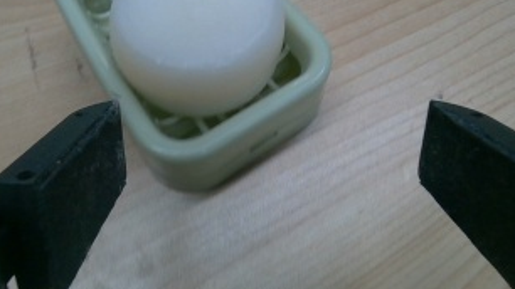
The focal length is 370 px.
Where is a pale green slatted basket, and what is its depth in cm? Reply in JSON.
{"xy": [197, 148], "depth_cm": 12.4}
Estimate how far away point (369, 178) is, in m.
0.153
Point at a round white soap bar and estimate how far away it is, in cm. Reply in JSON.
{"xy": [197, 9], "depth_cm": 13.1}
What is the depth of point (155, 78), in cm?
12.5
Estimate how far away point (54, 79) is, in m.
0.177
